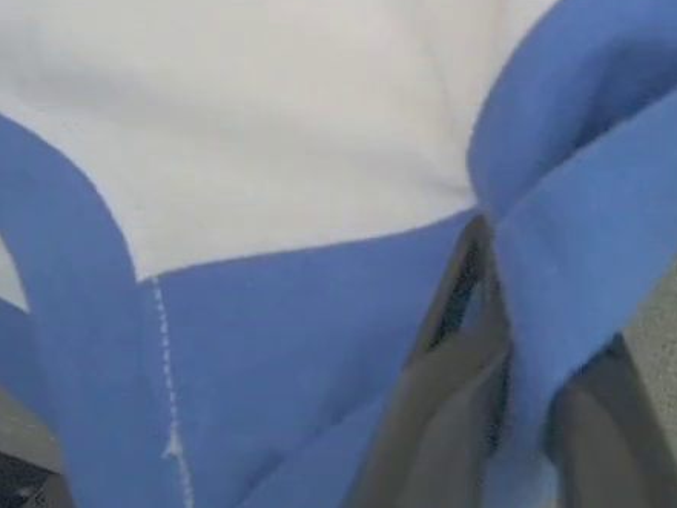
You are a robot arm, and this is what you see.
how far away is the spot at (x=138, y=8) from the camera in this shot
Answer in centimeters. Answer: around 16.8 centimeters
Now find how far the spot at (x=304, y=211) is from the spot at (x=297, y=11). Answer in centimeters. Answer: around 4.2 centimeters
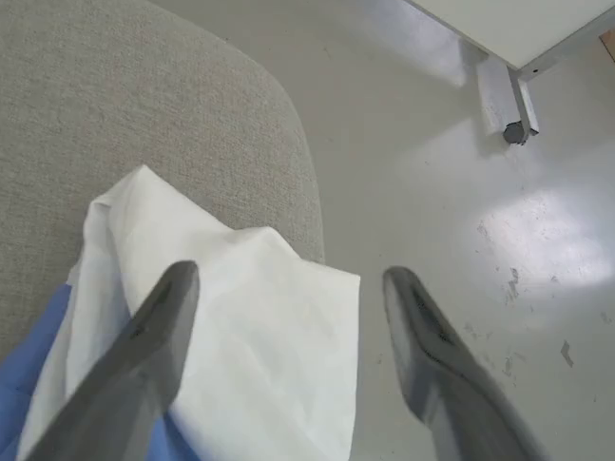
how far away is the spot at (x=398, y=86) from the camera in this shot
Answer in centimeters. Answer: around 103.7 centimeters
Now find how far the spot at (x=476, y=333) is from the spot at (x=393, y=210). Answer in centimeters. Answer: around 27.7 centimeters
